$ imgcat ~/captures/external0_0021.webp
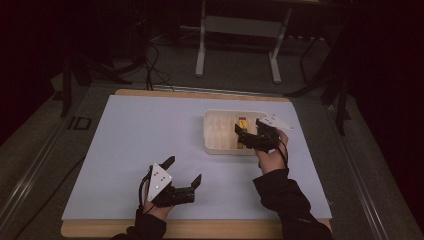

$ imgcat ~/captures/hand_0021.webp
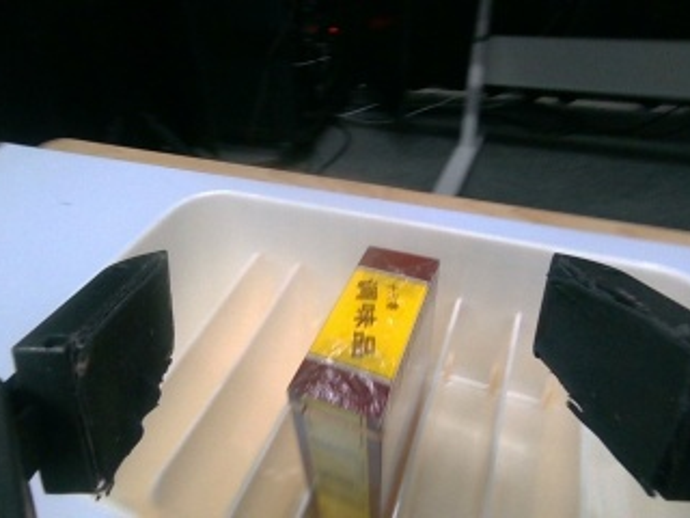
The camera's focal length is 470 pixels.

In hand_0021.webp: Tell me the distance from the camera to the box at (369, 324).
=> 4.9 in
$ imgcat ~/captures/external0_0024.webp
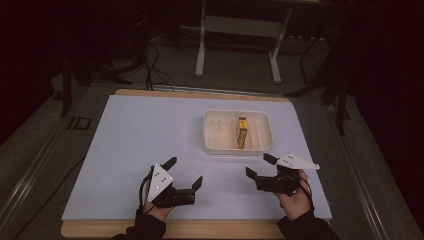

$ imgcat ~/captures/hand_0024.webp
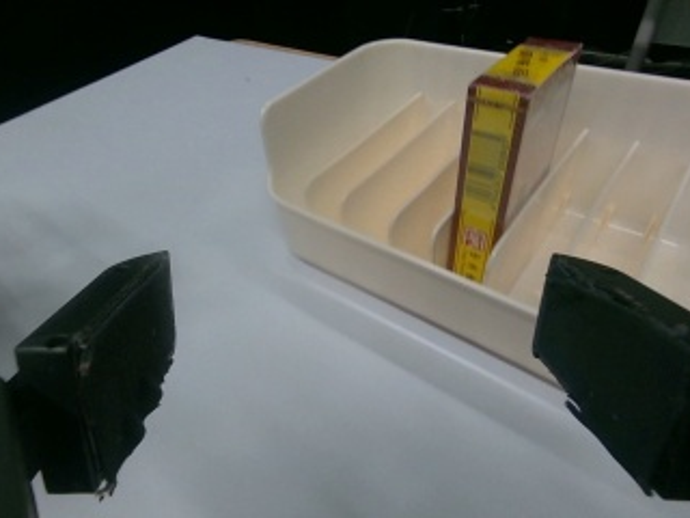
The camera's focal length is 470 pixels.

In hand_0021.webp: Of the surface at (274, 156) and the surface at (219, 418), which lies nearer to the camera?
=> the surface at (219, 418)
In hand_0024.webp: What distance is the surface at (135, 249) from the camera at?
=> 12.5 in
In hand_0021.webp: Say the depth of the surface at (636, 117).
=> 75.0 in
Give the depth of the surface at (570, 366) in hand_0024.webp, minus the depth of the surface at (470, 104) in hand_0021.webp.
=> -59.8 in
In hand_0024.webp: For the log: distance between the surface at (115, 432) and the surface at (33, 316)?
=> 10.4 in
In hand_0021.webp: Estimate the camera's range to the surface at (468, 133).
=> 65.8 in
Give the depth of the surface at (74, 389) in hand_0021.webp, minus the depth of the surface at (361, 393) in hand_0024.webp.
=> -6.7 in
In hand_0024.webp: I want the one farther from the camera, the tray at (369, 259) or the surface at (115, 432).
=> the tray at (369, 259)
